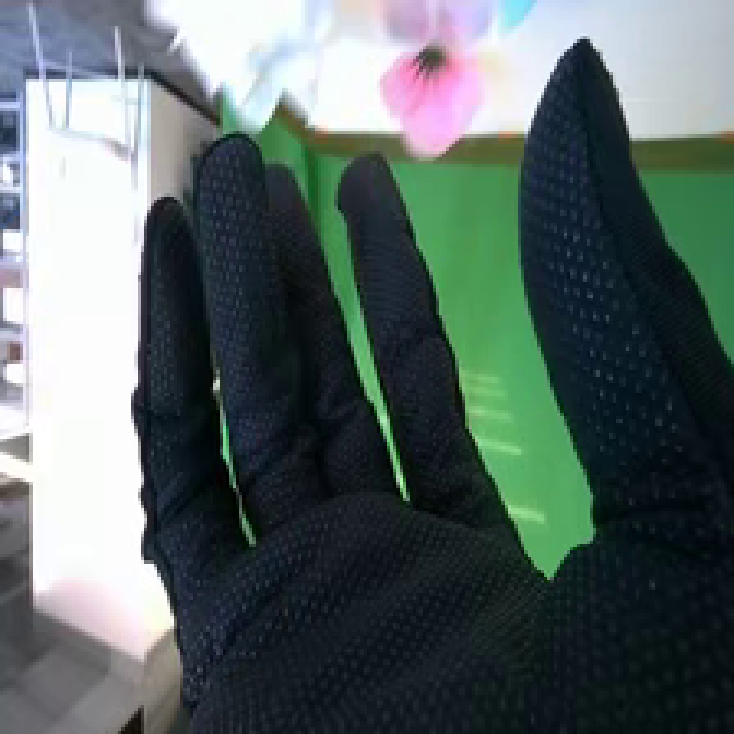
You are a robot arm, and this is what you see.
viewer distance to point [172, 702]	227 centimeters
